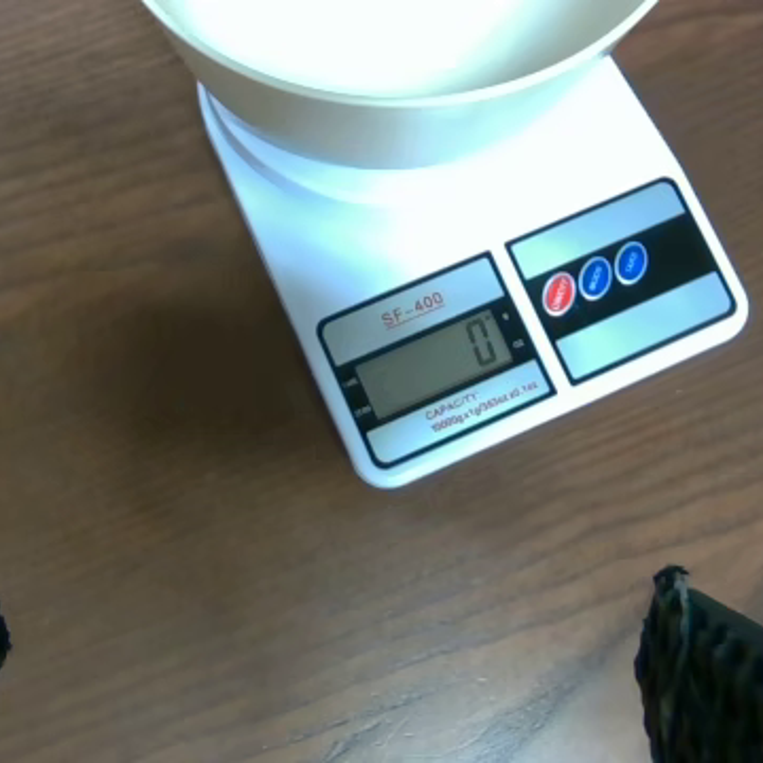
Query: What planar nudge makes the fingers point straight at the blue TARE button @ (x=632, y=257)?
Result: right: 0.109 m, up: 0.005 m
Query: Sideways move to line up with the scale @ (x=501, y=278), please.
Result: right: 0.062 m
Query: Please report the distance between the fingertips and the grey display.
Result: ~0.155 m
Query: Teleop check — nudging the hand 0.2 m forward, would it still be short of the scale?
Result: no
